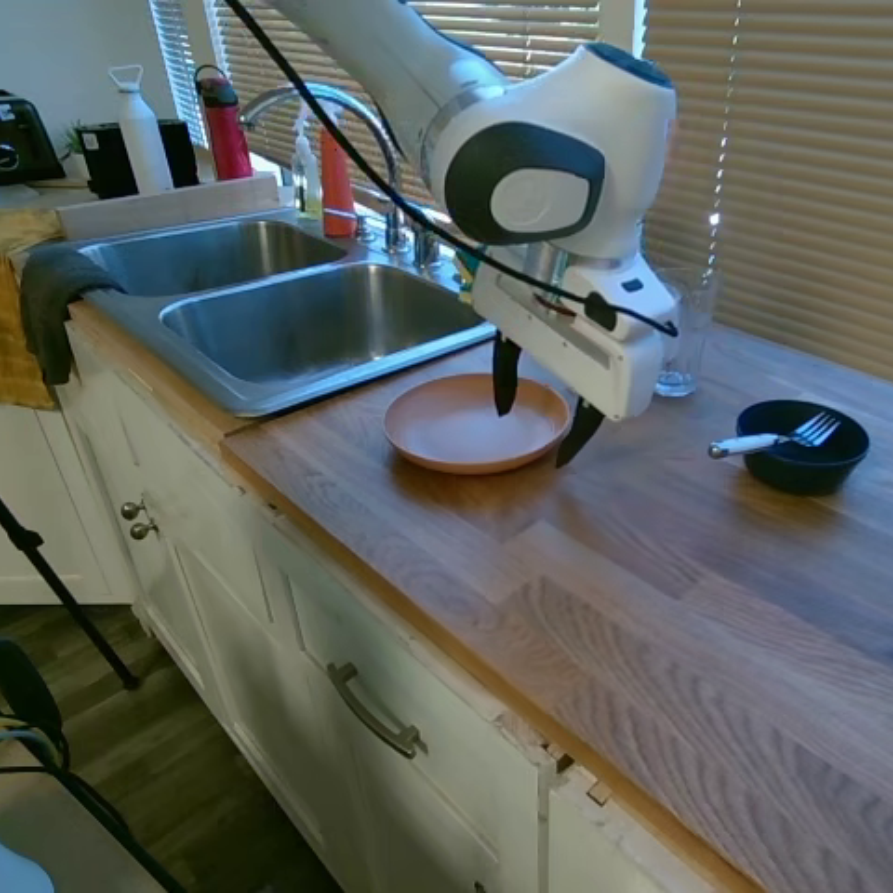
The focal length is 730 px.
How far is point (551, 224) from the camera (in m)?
0.490
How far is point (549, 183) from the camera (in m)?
0.470
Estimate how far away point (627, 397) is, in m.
0.579
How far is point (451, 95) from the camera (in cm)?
47.9
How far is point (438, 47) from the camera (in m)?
0.512
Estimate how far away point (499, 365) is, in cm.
69.8
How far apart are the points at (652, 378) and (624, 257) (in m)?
0.097
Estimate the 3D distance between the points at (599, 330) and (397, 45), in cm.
24.1
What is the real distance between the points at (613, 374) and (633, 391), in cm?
2.3
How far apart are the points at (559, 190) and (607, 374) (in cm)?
16.3
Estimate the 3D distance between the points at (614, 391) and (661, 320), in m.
0.068
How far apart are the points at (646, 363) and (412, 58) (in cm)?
27.3
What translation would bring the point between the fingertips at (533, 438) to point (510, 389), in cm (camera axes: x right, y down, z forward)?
-2.2, -4.7, -0.5
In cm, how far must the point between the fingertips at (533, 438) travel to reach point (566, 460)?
5.3
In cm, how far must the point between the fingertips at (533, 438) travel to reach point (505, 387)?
5.6
